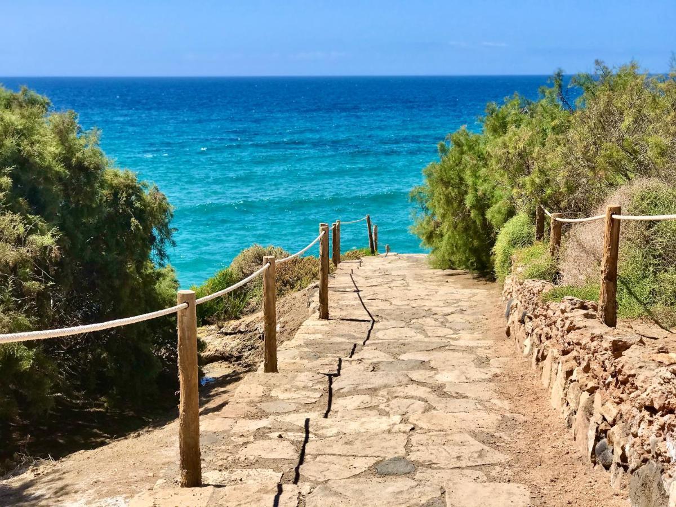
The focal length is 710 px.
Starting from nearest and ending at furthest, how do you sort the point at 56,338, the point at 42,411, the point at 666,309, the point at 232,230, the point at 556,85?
the point at 666,309
the point at 42,411
the point at 56,338
the point at 556,85
the point at 232,230

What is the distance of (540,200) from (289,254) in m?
12.9

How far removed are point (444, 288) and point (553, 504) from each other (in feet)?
27.6

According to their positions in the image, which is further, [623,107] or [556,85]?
[556,85]

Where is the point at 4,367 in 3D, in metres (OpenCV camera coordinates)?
(-3.63, 1.24, 7.72)

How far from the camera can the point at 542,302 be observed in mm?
7391

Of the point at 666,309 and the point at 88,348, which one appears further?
the point at 88,348

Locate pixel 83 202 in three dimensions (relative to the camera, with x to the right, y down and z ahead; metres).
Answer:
(-3.58, -0.72, 9.99)

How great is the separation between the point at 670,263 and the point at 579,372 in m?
1.82

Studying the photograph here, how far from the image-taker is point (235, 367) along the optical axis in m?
11.9

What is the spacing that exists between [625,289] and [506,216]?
6.07m

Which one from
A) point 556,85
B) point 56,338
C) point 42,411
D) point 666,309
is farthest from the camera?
point 556,85

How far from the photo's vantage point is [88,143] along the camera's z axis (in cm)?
1045

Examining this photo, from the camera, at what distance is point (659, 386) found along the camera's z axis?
4.12 metres

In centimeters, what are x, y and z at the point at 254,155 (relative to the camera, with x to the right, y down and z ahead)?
(-628, -734, 5338)

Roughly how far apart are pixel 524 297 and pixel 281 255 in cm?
1053

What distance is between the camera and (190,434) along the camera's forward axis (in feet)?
15.2

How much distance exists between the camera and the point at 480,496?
14.6ft

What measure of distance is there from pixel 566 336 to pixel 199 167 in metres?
44.3

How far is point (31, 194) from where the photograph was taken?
9.38 meters

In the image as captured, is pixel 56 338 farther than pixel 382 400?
Yes

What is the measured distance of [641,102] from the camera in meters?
9.55

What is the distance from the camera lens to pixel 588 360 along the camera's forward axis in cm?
538
